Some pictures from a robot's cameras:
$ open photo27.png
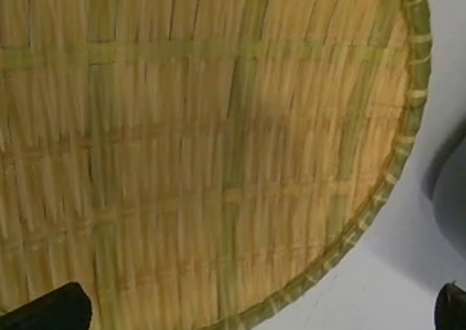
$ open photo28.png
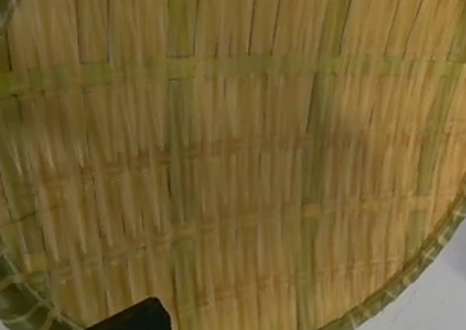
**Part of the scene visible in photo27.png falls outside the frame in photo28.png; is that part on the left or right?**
right

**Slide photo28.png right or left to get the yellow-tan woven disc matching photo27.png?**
left

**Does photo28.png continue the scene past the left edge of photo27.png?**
yes

